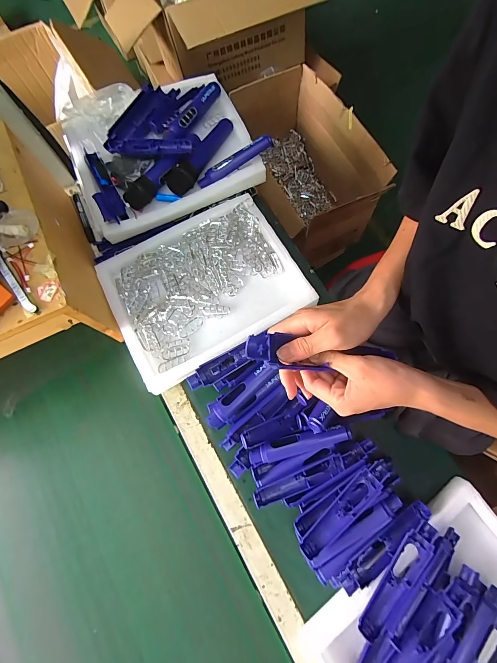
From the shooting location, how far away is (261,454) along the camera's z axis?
55.5 cm

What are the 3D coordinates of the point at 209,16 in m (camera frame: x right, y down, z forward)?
(-0.124, -1.035, 1.015)

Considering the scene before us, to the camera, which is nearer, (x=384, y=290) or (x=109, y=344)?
(x=384, y=290)

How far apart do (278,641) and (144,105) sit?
3.312ft

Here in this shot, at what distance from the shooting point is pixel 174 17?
103.1cm

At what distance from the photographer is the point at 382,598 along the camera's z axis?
485 millimetres

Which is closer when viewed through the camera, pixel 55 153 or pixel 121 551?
pixel 121 551

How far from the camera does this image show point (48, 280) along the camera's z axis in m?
0.48

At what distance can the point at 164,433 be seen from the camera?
63.3cm

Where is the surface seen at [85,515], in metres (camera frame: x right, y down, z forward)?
(-0.280, 0.317, 0.602)

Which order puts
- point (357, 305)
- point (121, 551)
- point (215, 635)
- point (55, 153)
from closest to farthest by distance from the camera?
1. point (357, 305)
2. point (215, 635)
3. point (121, 551)
4. point (55, 153)

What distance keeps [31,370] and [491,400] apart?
2.473ft

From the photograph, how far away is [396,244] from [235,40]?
129.1cm

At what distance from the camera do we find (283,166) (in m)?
1.20

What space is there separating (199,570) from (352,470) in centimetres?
30.4

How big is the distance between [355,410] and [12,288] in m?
0.48

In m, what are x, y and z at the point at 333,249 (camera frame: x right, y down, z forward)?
(0.312, -0.300, 1.129)

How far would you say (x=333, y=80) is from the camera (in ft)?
4.33

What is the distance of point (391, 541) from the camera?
51.5 cm

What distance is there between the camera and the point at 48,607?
22.37 inches

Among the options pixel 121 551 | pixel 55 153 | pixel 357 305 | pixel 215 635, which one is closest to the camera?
pixel 357 305

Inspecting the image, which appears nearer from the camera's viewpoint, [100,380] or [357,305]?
[357,305]

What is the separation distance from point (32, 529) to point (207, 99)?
0.89 m
